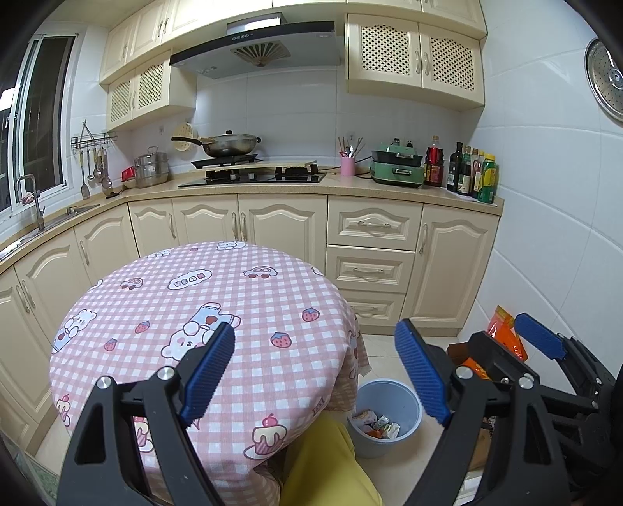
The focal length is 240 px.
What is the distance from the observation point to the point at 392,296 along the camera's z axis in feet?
3.69

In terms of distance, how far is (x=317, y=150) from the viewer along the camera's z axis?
138.9 cm

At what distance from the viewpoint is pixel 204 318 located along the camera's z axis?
0.34m

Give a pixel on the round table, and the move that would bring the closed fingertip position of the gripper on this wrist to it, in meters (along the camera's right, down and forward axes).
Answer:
(156, 288), offset (-0.316, 0.022, 0.274)

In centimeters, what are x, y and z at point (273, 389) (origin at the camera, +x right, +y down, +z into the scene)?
(-4.4, 14.2, 23.5)

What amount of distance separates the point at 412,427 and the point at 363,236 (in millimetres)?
770

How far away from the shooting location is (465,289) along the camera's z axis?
1045mm

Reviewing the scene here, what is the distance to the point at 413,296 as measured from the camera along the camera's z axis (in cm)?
110.8

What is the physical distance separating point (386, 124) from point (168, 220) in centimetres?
138.1

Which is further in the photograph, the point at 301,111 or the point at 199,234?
the point at 301,111

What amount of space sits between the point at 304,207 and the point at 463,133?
113.8 cm

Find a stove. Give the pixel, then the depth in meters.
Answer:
(253,175), 1.064 meters

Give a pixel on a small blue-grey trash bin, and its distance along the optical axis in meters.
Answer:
[384,419], 0.757 meters

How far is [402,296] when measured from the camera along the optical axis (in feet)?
3.66

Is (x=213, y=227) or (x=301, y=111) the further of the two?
(x=301, y=111)

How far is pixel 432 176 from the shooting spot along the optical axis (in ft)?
3.75

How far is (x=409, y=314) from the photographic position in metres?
1.16

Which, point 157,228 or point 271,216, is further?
point 157,228

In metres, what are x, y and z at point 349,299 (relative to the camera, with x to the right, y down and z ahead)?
(0.175, 0.193, 1.169)

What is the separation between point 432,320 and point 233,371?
1.18 m
